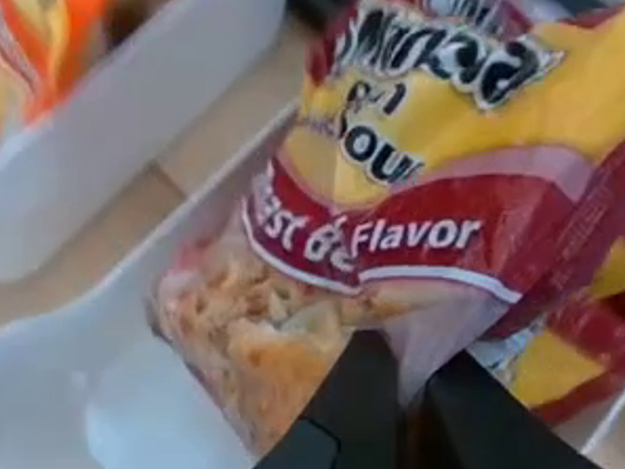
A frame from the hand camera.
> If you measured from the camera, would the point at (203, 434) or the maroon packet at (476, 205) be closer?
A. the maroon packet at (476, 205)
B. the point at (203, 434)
A. the maroon packet at (476, 205)
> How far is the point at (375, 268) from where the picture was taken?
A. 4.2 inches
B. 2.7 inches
A. 4.2 inches
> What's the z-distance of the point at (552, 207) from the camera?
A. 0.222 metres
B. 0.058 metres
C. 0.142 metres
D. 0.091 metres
D. 0.091 metres
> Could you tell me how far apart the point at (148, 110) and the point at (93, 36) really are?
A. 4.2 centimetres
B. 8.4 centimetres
A. 4.2 centimetres
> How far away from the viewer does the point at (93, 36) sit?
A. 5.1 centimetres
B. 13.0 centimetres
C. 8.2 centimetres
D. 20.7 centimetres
D. 20.7 centimetres
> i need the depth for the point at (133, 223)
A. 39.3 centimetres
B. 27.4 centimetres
B. 27.4 centimetres
